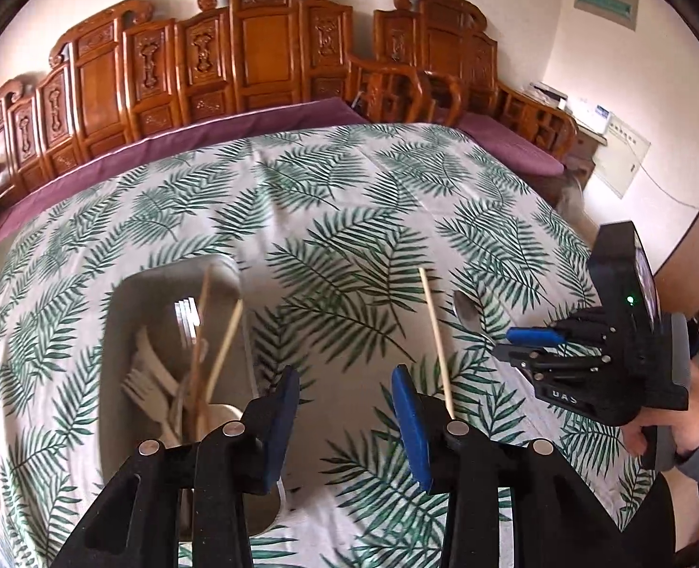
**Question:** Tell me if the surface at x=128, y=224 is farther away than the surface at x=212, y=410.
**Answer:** yes

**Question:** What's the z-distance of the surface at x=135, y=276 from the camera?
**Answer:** 20.2 centimetres

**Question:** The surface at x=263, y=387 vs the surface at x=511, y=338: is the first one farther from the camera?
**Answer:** no

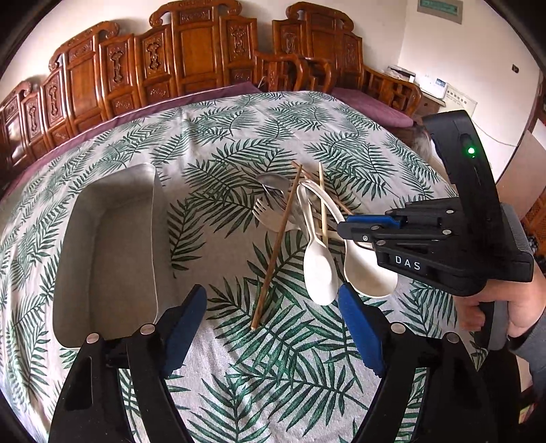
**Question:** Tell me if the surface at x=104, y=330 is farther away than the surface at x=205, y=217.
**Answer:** no

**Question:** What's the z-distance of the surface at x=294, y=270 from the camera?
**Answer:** 20.4 centimetres

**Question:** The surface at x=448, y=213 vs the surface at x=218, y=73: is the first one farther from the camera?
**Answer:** no

